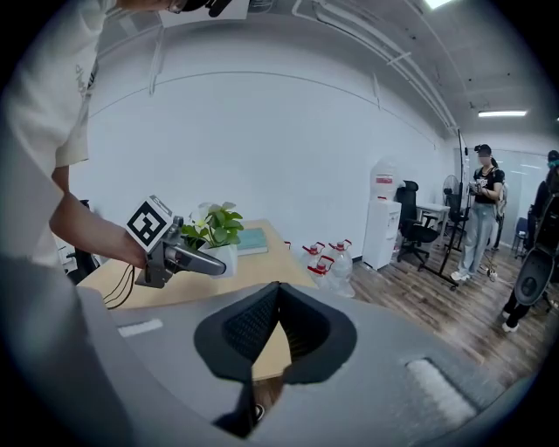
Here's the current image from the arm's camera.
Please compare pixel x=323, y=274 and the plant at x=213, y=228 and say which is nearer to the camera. plant at x=213, y=228
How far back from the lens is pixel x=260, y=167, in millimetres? 1022
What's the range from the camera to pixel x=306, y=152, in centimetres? 108.5
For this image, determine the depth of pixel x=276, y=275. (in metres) 0.402
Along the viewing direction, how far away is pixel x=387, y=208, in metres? 1.184
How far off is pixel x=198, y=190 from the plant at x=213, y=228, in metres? 0.916
